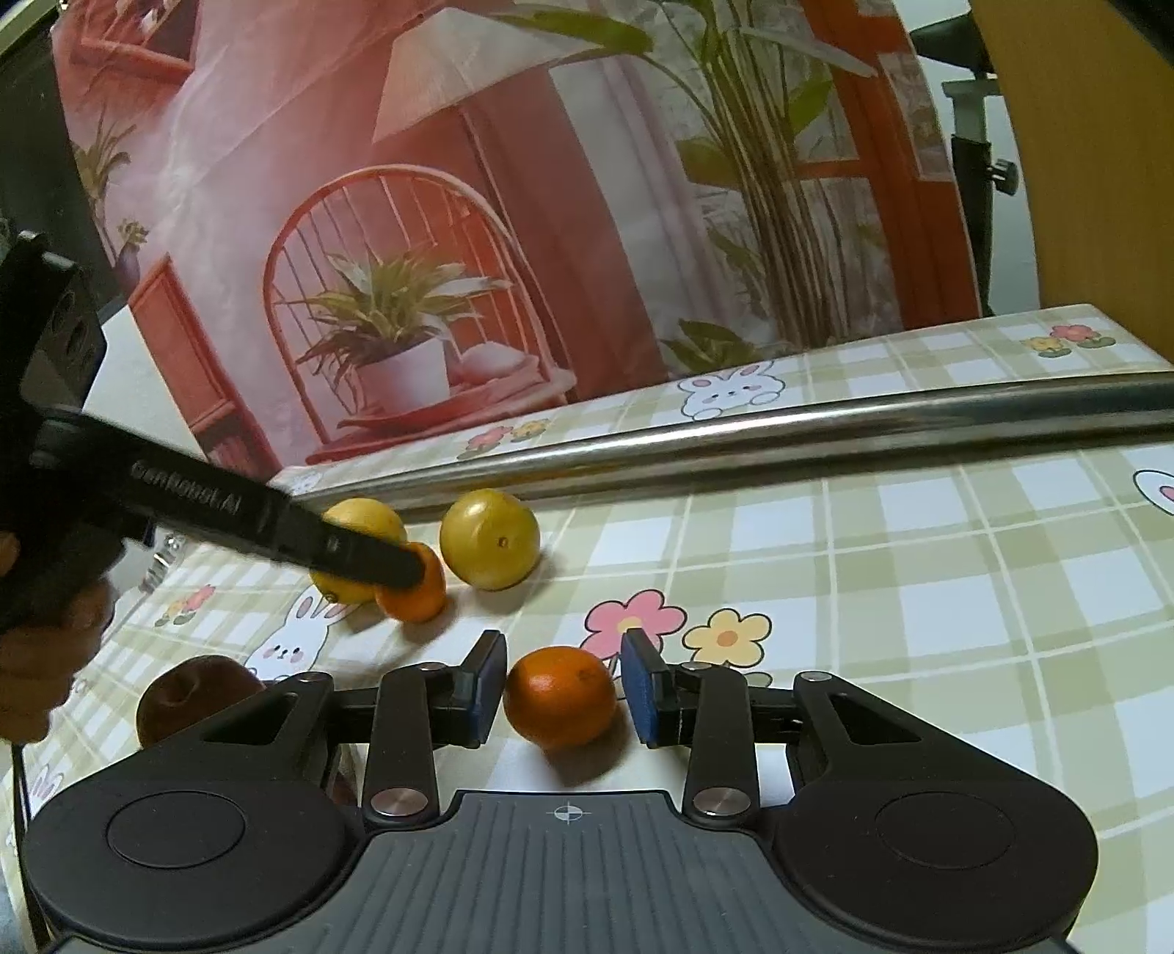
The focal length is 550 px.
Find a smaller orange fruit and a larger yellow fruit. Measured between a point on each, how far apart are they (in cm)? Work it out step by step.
Smaller orange fruit: at (560, 693), depth: about 13.3 cm
Larger yellow fruit: at (491, 538), depth: about 24.3 cm
Offset across the image: about 4.6 cm
Depth offset = 24.3 - 13.3 = 11.0 cm
Distance = sqrt(offset across the image^2 + depth offset^2) = sqrt(4.6^2 + 11.0^2) = 11.9 cm
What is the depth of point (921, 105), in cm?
35.7
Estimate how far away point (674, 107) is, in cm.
44.4
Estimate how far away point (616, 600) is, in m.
0.224
